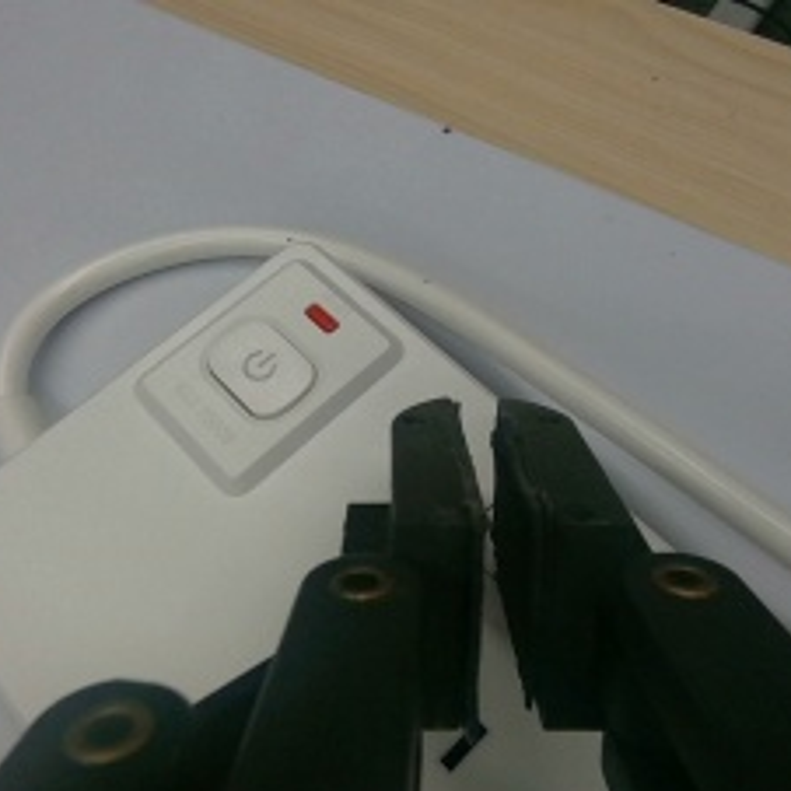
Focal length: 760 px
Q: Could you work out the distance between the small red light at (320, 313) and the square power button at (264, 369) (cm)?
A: Around 1.4 cm, point to point.
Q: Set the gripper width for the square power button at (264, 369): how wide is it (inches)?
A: That'd be about 0.5 in.
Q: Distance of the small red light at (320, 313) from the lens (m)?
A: Around 0.132 m.
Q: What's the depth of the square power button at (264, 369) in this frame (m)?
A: It's about 0.127 m away.
